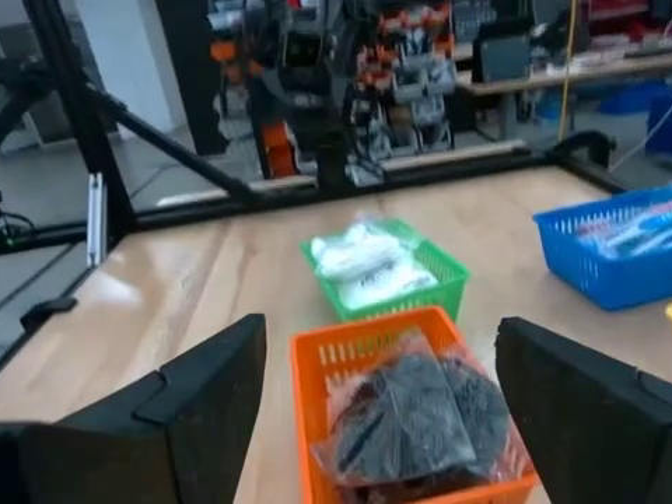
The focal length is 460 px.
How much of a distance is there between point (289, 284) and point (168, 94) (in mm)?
4391

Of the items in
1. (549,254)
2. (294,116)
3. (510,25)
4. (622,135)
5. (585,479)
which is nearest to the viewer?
(585,479)

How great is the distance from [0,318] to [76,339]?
8.350 ft

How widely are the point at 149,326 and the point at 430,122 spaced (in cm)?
222.5

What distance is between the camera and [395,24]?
2.224 m

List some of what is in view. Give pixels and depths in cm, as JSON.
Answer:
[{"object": "orange bin", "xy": [409, 406], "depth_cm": 26.0}]

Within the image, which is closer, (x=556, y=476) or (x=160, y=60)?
(x=556, y=476)

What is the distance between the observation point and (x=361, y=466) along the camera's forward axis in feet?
0.792

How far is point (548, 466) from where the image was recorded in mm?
82

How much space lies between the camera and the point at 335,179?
2.491ft

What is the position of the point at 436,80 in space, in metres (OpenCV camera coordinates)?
(0.517, -0.887, 2.356)

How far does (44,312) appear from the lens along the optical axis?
0.553 metres

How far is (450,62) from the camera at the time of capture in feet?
7.698

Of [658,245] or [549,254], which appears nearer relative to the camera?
[658,245]

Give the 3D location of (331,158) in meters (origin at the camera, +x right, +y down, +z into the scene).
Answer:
(-0.008, -0.152, 0.743)

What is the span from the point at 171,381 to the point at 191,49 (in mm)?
4372

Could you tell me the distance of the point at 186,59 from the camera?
12.853ft

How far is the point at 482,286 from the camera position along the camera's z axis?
0.459m
